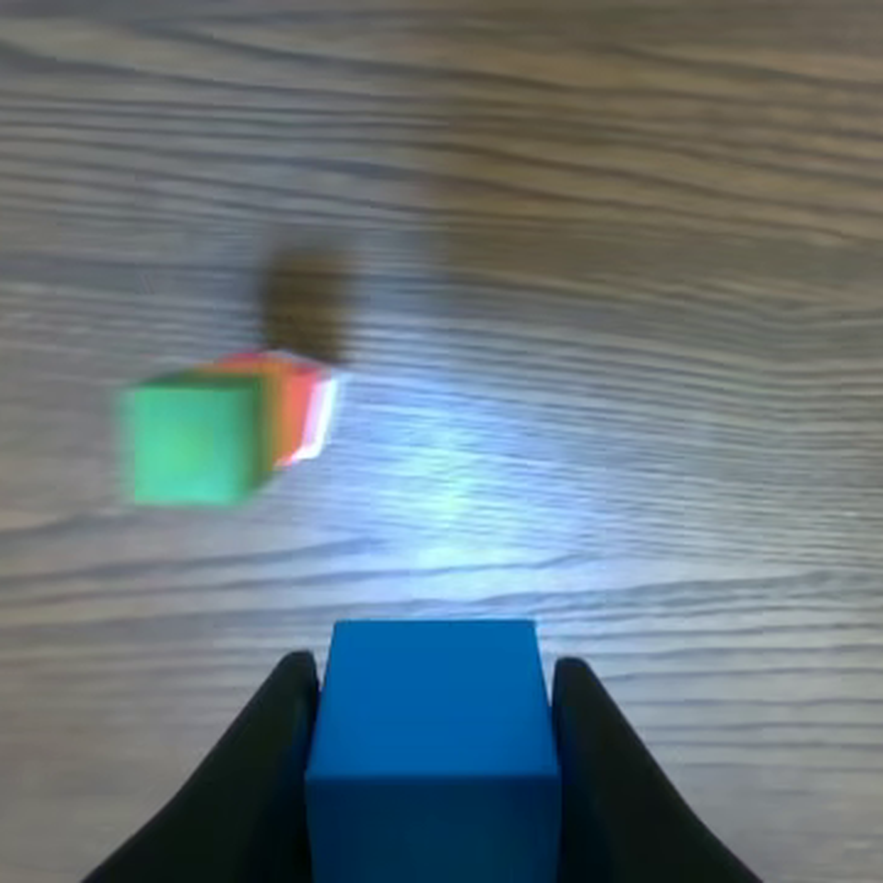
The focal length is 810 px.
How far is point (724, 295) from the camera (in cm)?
25.8
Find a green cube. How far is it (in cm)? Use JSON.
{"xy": [194, 415], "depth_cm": 17.3}
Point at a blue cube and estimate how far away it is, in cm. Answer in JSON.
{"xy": [435, 756], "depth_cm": 7.7}
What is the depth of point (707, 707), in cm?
29.1
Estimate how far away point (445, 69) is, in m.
0.249
